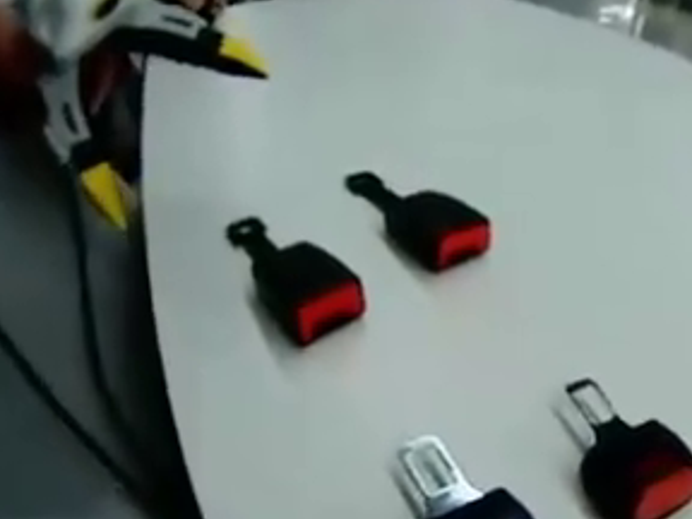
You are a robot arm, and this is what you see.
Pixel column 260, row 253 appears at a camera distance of 36.7 centimetres.
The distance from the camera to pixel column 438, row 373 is 27.1 centimetres.
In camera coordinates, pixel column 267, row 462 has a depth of 23.7 centimetres.
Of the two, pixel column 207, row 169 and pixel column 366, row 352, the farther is pixel column 207, row 169.
